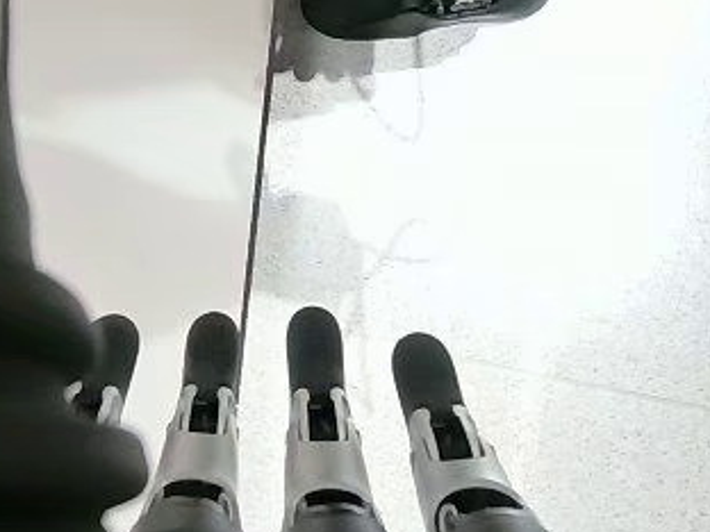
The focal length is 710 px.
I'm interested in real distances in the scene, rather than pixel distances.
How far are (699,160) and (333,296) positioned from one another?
0.282 metres

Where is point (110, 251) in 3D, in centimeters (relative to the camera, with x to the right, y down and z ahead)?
(-11.1, -0.6, 31.2)

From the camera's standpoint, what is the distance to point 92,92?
267 millimetres

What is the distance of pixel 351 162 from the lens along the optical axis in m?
0.586

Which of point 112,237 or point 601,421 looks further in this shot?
point 601,421

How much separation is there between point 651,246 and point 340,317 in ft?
0.774

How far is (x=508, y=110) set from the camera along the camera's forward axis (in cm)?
55.9

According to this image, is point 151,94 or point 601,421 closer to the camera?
point 151,94

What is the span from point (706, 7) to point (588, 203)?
15.0 centimetres

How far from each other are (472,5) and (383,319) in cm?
25.7

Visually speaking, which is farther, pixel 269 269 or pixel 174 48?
pixel 269 269

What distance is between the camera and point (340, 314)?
61.8 cm

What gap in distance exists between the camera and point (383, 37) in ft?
1.807

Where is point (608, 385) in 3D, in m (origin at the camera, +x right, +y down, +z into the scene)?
(0.185, 0.086, 0.597)

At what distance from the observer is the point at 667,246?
1.859ft

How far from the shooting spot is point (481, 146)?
568 millimetres

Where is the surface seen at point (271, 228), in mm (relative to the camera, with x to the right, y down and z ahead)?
(-71, -32, 609)

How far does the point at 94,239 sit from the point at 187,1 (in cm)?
13.3

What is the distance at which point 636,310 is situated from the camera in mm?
580

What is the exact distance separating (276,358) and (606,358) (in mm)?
258

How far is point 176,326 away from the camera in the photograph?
41.3cm

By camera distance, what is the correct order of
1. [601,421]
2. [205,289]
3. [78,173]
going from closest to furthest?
[78,173], [205,289], [601,421]

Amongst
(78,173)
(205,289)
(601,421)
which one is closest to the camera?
(78,173)
